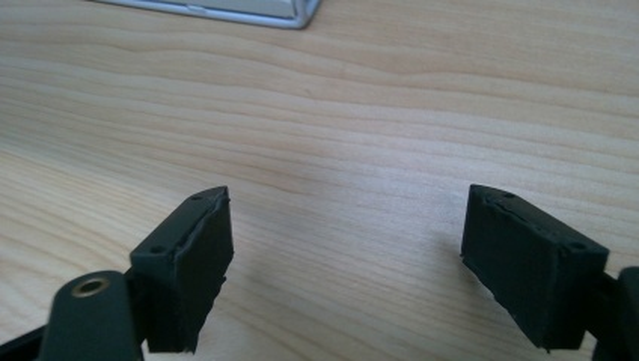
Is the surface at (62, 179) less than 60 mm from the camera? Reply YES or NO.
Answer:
NO
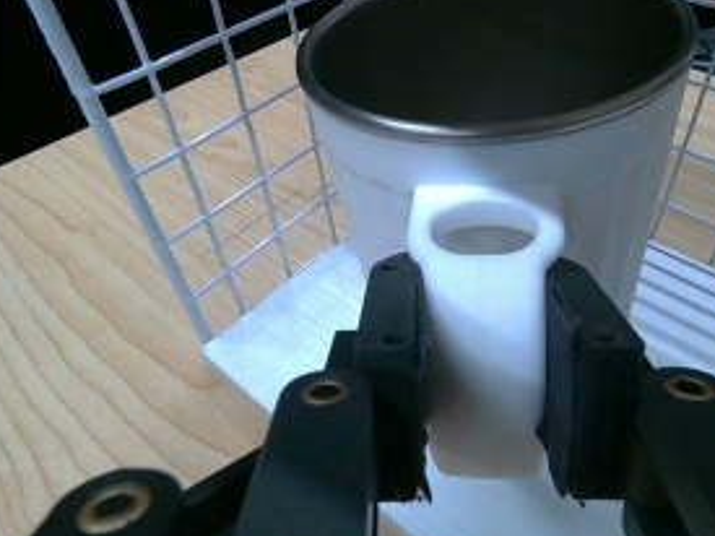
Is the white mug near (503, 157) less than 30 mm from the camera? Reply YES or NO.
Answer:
NO
